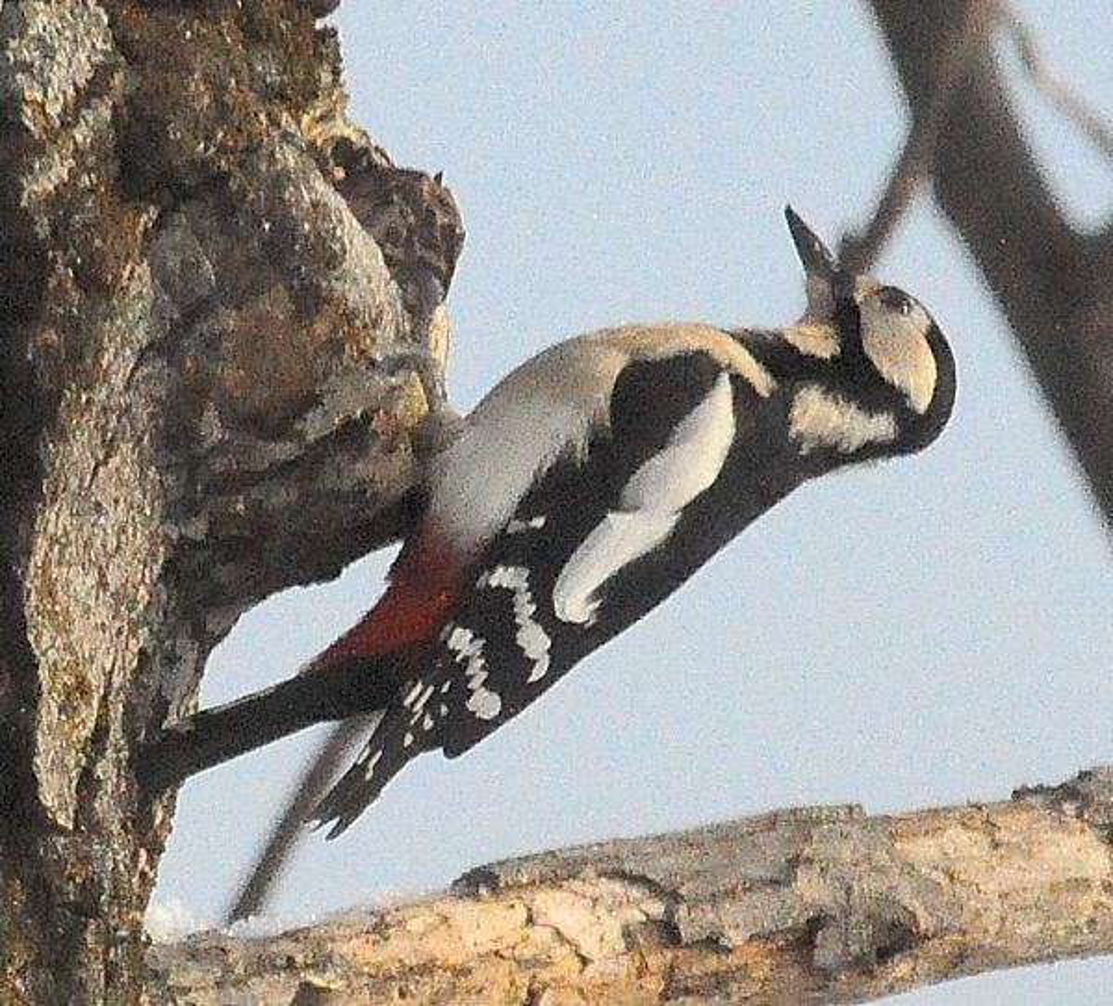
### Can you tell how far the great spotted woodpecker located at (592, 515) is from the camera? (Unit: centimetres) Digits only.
66

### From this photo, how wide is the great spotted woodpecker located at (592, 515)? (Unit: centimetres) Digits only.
6

